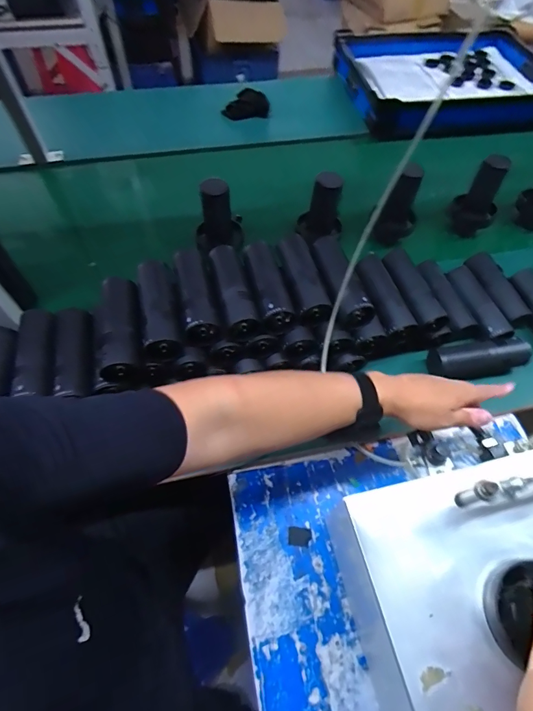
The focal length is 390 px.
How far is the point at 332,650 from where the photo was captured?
0.498m

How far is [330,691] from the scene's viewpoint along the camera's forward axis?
477 mm

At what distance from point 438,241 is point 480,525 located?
2.337ft

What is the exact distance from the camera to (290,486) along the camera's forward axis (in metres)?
0.604

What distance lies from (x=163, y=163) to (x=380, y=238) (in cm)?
61.9

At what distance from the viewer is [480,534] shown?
42.2 centimetres

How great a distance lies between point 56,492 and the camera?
0.279m

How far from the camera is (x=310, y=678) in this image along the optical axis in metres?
0.482

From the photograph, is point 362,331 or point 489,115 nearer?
point 362,331

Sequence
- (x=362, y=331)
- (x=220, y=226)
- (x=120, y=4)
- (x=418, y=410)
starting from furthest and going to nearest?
(x=120, y=4)
(x=220, y=226)
(x=362, y=331)
(x=418, y=410)

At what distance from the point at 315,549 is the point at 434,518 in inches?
7.74

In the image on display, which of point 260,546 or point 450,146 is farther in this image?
point 450,146

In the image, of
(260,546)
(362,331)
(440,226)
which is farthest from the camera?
(440,226)

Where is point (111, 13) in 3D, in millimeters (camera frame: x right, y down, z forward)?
(-621, -1373, 1547)

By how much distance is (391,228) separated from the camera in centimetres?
81.5

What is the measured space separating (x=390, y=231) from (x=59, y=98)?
1.034 meters

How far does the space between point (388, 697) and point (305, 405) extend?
1.290 ft

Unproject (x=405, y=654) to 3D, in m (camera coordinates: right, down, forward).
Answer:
(0.134, 0.289, 0.372)

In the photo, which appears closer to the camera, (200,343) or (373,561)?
(373,561)

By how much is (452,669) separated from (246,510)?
1.005 feet

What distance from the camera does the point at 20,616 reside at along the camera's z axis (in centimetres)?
25.3

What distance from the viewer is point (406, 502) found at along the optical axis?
44.7 cm

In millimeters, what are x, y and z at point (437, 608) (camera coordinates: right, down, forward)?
(173, 257, 391)
